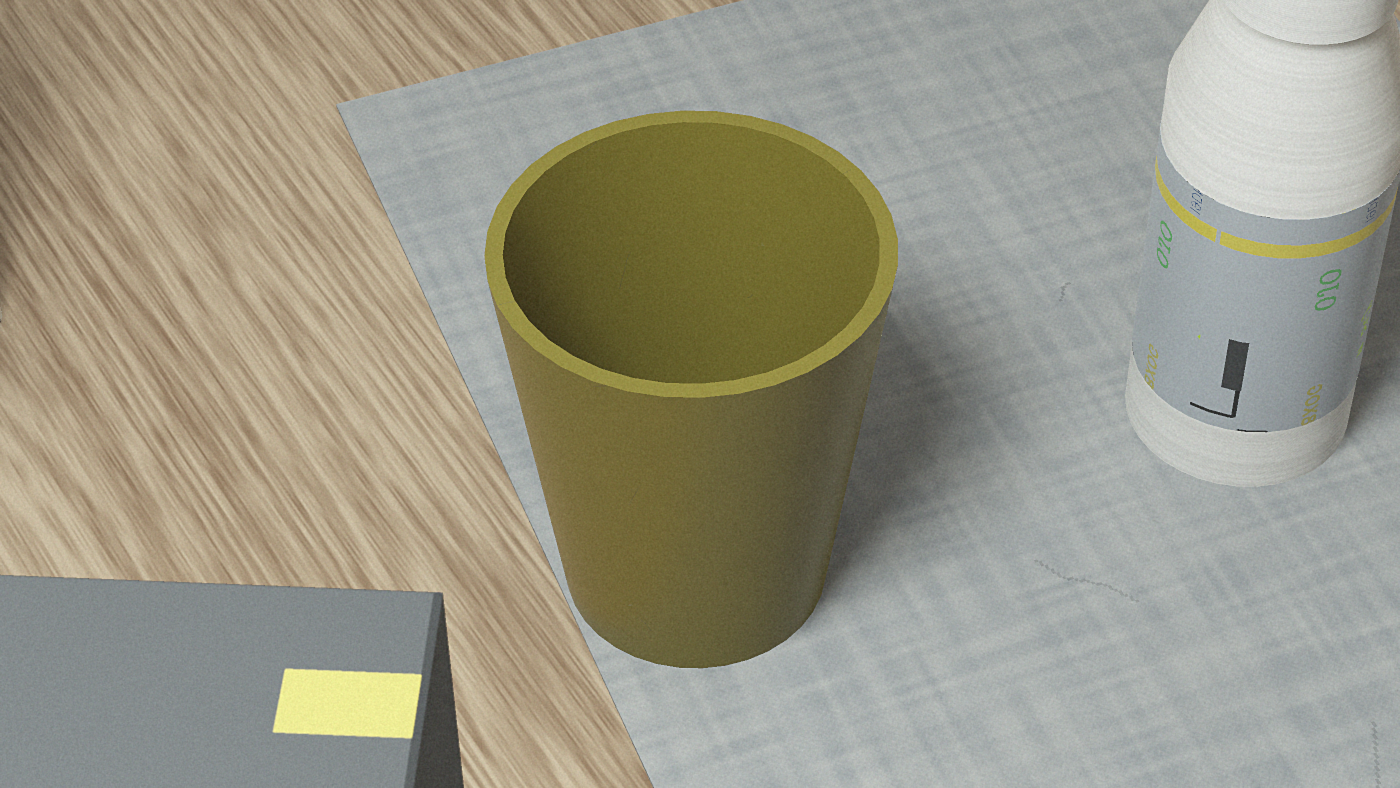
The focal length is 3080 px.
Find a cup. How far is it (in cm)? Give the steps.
Pixel: (693, 298)
Endpoints: (654, 113), (791, 635)
Span in pixels = sqrt((791 - 654)^2 + (635 - 113)^2) = 540 px
Actual span ≈ 9.6 cm
Depth = focal length * actual span / span in pixels = 3080 * 9.6 / 540 = 54.8 cm
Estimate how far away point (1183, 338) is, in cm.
55.3
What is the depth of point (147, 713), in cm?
30.1
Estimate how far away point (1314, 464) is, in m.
0.574
